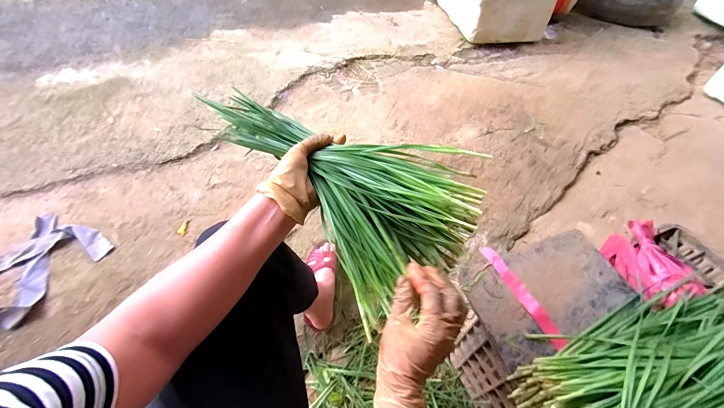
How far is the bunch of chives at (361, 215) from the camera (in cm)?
42.8
